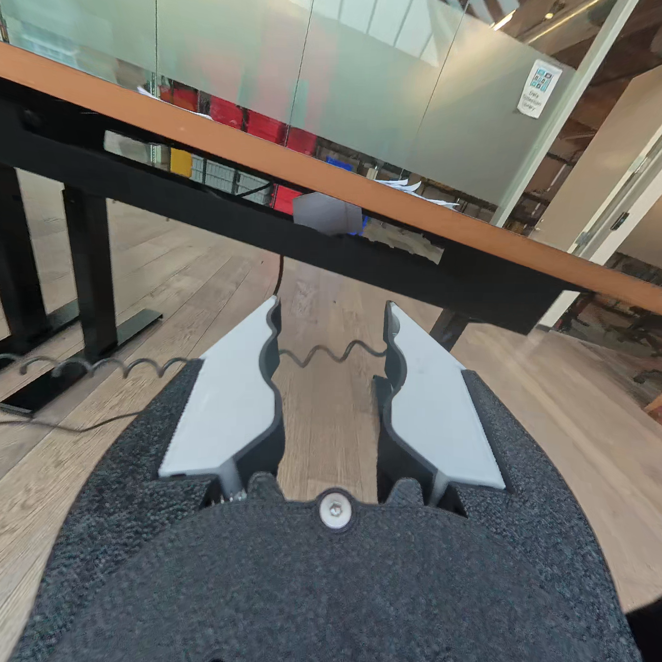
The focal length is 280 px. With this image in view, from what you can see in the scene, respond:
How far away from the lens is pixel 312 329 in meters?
1.511

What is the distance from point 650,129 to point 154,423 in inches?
151.12

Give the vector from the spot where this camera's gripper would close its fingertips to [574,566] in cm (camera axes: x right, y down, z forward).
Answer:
(4.2, 5.5, -10.5)

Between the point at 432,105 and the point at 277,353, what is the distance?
8.844 feet

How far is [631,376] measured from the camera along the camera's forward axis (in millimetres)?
2600

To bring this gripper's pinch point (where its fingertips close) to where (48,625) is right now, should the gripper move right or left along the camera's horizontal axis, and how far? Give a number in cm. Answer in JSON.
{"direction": "left", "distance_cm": 4.2}

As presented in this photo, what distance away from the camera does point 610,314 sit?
12.500ft

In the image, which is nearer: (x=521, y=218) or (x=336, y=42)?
(x=336, y=42)

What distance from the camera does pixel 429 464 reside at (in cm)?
6.4

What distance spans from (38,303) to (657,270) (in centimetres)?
444.8

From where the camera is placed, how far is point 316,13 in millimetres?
1812

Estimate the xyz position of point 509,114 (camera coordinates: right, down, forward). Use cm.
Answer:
(134.6, -163.2, 209.5)

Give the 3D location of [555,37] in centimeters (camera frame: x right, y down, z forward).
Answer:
(155.7, -204.1, 192.8)

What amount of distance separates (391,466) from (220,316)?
1390 mm

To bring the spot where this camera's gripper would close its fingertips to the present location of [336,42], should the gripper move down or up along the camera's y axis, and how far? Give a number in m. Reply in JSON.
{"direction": "up", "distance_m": 1.945}

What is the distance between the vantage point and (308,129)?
7.059ft

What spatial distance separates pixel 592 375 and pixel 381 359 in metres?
2.049

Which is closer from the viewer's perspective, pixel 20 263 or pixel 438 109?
pixel 20 263

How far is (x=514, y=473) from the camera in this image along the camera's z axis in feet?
0.203

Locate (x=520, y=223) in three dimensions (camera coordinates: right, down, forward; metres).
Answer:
(2.252, -1.279, 3.307)

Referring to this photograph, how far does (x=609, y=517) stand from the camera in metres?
1.030

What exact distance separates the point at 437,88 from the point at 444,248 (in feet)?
7.696

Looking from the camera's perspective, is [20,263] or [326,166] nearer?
[326,166]

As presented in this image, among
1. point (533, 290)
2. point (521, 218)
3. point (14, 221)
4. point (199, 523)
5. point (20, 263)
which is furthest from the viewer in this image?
point (521, 218)

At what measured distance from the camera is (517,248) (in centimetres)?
34.9

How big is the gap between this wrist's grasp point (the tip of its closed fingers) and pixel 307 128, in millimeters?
2533

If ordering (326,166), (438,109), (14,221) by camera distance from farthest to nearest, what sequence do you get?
(438,109) → (14,221) → (326,166)
